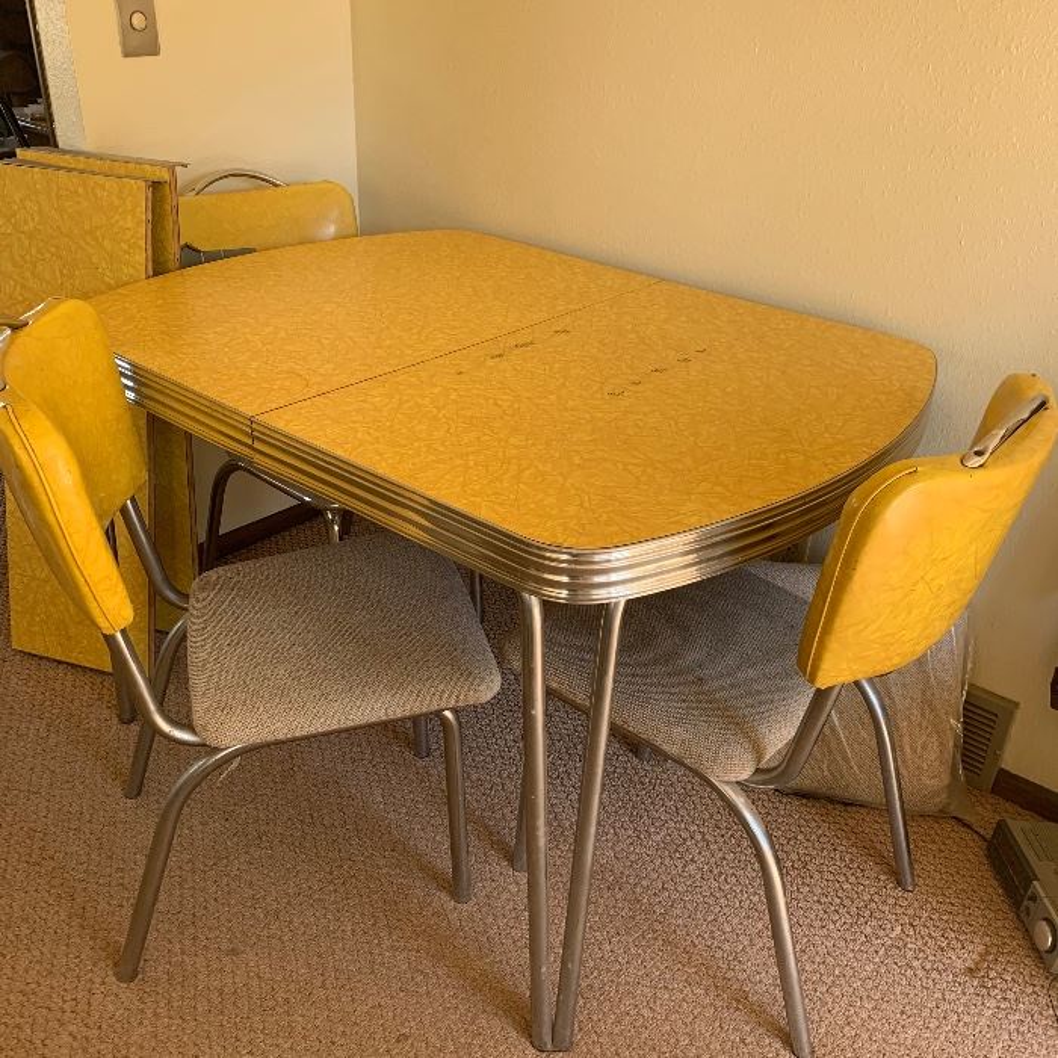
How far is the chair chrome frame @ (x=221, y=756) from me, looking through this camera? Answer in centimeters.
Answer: about 204.0 centimeters
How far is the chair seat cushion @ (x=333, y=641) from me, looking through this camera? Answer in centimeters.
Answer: about 216.1 centimeters
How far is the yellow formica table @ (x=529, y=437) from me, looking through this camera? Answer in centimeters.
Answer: about 205.3 centimeters
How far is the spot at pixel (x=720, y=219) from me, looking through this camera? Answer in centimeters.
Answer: about 260.0 centimeters
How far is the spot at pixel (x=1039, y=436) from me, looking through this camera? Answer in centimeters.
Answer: about 184.0 centimeters
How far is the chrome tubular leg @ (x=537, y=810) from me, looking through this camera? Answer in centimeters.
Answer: about 200.7 centimeters
